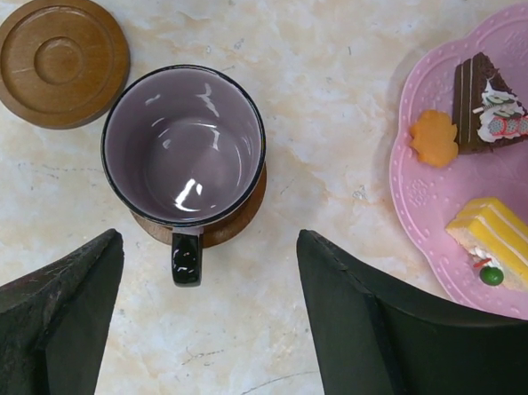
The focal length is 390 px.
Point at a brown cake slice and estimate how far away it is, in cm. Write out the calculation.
Pixel: (490, 114)
Edge pixels: (472, 58), (498, 147)
Size in pixels = √((498 - 472)² + (147 - 58)²) = 93 px
Physical size ≈ 6.8 cm
Depth = focal length · physical size / size in pixels = 390 · 6.8 / 93 = 28.5 cm
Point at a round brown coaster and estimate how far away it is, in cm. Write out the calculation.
Pixel: (58, 52)
Edge pixels: (29, 121), (90, 1)
Size in pixels = √((90 - 29)² + (121 - 1)²) = 135 px
Physical size ≈ 10.8 cm
Depth = focal length · physical size / size in pixels = 390 · 10.8 / 135 = 31.2 cm
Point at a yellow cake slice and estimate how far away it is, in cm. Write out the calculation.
Pixel: (487, 230)
Edge pixels: (481, 270), (525, 224)
Size in pixels = √((525 - 481)² + (270 - 224)²) = 64 px
Physical size ≈ 4.3 cm
Depth = focal length · physical size / size in pixels = 390 · 4.3 / 64 = 26.2 cm
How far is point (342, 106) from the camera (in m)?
0.307
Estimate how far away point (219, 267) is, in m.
0.291
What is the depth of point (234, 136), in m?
0.256
